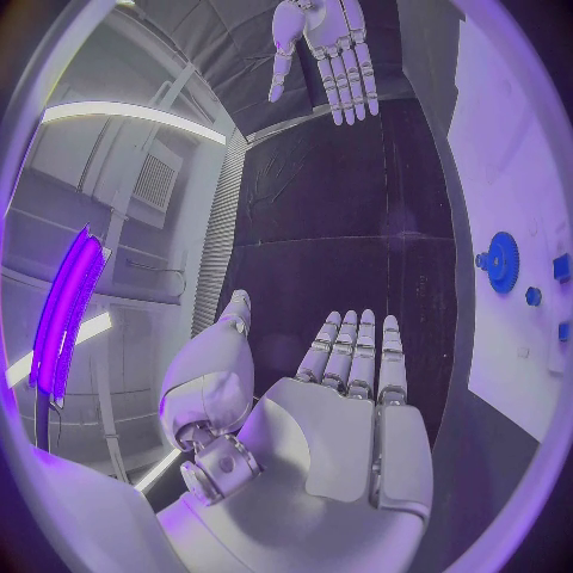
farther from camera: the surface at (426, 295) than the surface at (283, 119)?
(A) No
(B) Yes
A

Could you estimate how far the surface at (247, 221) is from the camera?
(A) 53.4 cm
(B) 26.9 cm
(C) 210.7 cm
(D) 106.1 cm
D

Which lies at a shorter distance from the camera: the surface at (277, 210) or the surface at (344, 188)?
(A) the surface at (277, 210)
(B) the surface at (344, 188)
B

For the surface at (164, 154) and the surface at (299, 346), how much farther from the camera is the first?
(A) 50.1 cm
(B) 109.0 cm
A

